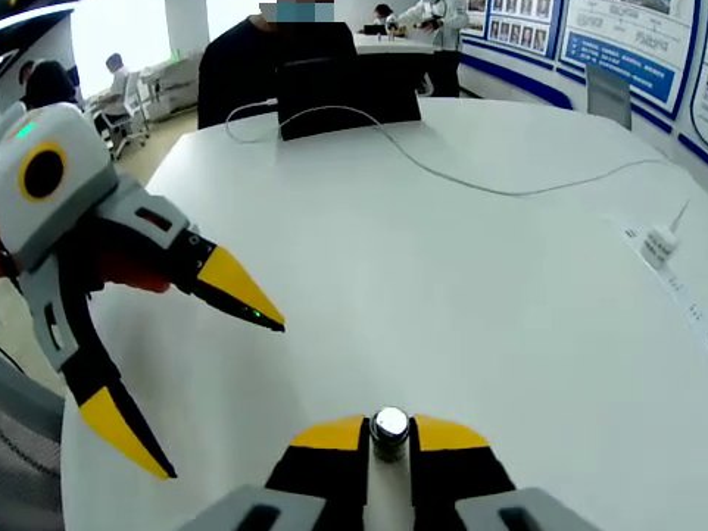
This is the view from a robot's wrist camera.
Are the camera and the point at (x=172, y=244) less than 6 centimetres apart? Return a boolean. False
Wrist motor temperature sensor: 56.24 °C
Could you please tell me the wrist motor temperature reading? 56.24 °C
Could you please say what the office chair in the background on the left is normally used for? Sitting on.
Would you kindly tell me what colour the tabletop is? The tabletop is white.
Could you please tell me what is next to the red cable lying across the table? The cable lying across the table is white, not red.
